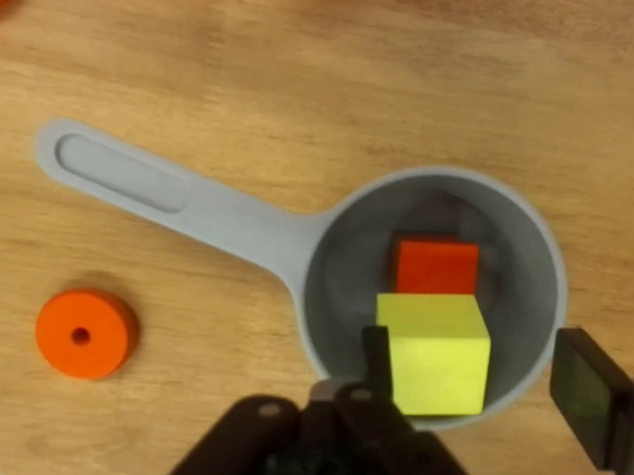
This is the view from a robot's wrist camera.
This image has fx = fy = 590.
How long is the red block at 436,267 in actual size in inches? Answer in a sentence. The physical length of the red block at 436,267 comes to roughly 1.1 inches.
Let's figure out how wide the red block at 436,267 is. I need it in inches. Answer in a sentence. The real-world width of the red block at 436,267 is close to 0.8 inches.
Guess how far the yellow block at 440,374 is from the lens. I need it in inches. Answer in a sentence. The distance between the lens and the yellow block at 440,374 is 7.4 inches.
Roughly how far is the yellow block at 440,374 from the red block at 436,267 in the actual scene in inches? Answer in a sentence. Measured in 3D, the distance from the yellow block at 440,374 to the red block at 436,267 is 1.6 inches.
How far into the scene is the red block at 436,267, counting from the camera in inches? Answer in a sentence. From where the picture was taken, the red block at 436,267 is about 8.2 inches away.
